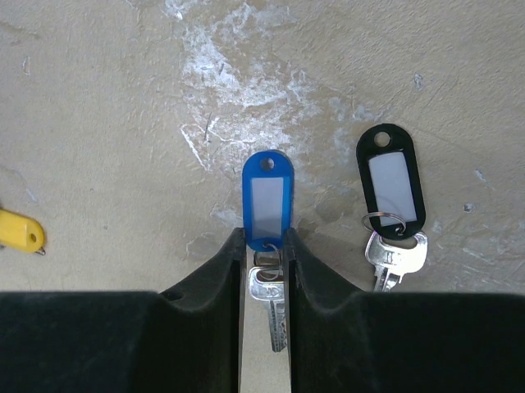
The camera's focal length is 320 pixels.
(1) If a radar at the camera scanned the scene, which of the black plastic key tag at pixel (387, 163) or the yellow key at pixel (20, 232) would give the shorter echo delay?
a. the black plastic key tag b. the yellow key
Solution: a.
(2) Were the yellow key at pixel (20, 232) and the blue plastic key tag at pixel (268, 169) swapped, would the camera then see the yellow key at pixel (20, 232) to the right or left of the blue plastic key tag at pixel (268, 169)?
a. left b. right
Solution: b.
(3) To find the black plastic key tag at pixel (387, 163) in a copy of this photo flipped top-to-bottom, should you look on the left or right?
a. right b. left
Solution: a.
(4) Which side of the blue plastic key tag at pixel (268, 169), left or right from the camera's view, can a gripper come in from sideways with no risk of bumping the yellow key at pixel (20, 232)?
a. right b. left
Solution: a.
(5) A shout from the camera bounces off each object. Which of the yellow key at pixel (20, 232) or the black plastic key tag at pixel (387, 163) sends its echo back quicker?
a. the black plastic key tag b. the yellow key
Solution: a.
